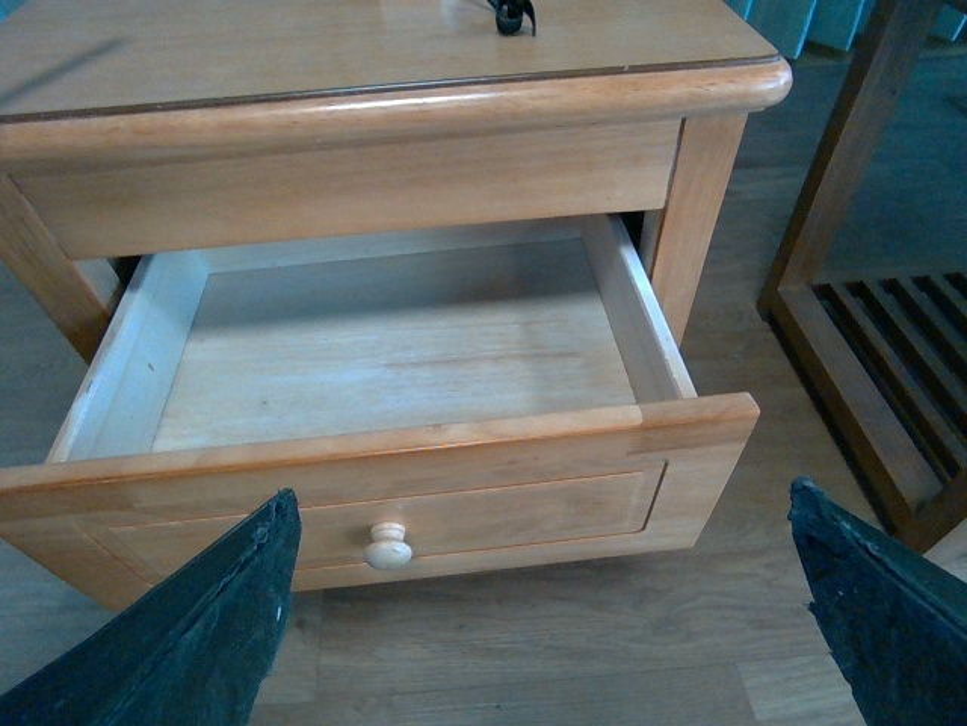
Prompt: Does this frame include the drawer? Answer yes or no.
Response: yes

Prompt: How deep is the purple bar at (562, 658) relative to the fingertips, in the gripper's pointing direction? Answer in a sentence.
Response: The camera can't see the purple bar from here.

